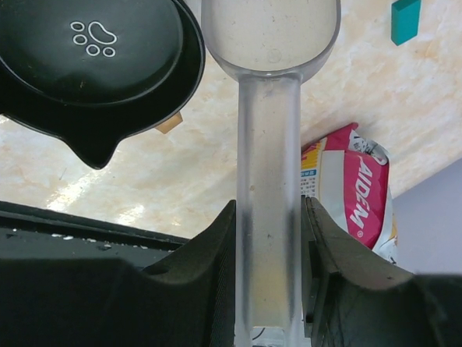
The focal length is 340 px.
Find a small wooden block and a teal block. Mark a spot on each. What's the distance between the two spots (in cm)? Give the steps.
Small wooden block: at (173, 121), depth ≈ 27.2 cm
Teal block: at (405, 19), depth ≈ 33.9 cm
Gap in the image plane ≈ 24.1 cm
Depth gap = 33.9 - 27.2 = 6.7 cm
Distance = √(gap in the image plane² + depth gap²) = √(24.1² + 6.7²) = 25.0 cm
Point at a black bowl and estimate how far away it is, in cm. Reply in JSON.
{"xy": [82, 44], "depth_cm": 21.4}
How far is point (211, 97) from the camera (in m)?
0.333
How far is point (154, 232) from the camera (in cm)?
51.8
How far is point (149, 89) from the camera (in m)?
0.259
